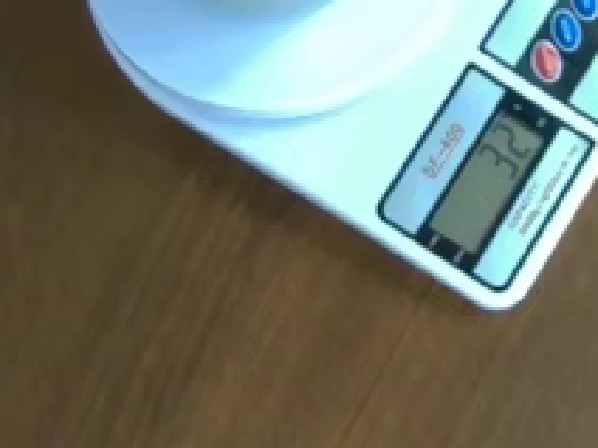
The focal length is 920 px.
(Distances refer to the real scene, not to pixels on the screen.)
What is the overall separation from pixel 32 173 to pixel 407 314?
0.159m

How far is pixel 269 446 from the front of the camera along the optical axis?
1.115 ft

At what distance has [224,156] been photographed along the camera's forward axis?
366 mm

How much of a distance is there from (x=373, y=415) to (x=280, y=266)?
0.067m

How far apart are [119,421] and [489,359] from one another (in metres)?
0.140

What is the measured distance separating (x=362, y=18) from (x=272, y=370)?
0.134 meters

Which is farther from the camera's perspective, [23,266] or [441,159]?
[23,266]

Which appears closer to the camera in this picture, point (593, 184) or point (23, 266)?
point (593, 184)

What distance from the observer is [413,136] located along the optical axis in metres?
0.334

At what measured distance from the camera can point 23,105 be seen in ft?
1.252

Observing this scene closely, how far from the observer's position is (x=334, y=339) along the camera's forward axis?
34.5cm

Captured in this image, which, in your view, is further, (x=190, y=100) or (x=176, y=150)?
(x=176, y=150)

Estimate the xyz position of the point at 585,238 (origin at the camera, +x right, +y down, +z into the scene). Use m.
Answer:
(0.109, 0.005, 0.340)

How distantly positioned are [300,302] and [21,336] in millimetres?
108

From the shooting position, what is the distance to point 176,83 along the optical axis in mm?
334

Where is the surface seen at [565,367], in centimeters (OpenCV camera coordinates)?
(9.9, 5.3, 33.2)

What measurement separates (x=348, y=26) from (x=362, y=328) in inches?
4.37

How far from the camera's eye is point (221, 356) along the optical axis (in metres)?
0.349

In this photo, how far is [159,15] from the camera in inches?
13.31

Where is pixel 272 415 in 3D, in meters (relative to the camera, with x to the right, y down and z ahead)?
(-0.009, 0.071, 0.342)

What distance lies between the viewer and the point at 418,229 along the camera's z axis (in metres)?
0.329
